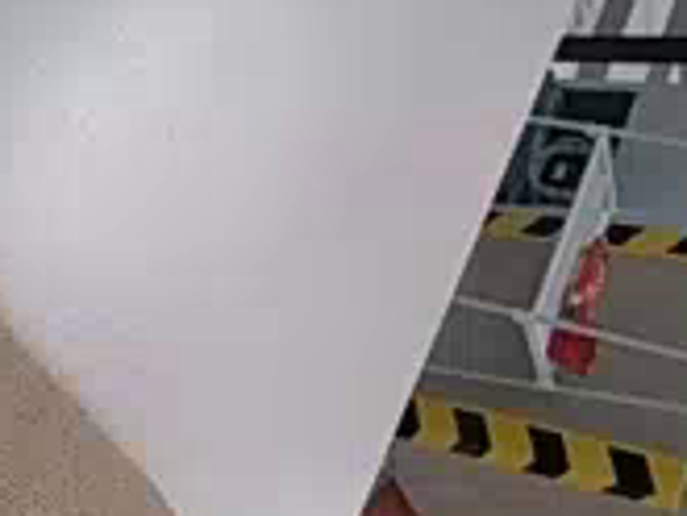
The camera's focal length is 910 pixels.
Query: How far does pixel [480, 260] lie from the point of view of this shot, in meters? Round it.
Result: Roughly 2.55 meters from the viewpoint.
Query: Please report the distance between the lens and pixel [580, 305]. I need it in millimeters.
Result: Roughly 2127 millimeters from the viewpoint.
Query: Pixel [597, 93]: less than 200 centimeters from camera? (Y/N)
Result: N
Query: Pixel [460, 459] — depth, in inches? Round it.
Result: It's roughly 92 inches from the lens.
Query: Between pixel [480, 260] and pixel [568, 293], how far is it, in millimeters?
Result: Close to 463 millimeters.
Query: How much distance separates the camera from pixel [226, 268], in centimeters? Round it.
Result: Looks like 37 centimeters.
